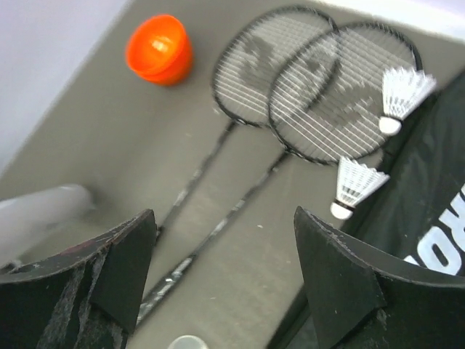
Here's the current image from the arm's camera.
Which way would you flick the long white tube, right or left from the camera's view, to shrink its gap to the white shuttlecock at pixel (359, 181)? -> right
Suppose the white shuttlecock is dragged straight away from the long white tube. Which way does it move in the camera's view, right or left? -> right
